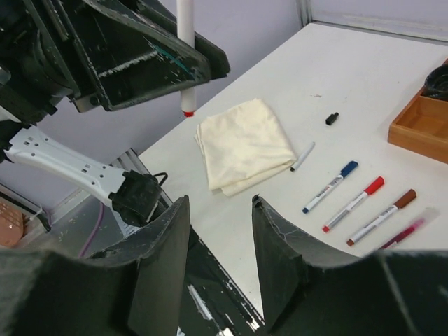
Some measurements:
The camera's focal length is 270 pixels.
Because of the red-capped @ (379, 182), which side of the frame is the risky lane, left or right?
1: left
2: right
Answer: 2: right
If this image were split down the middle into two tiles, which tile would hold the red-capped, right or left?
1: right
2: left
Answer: 1: right
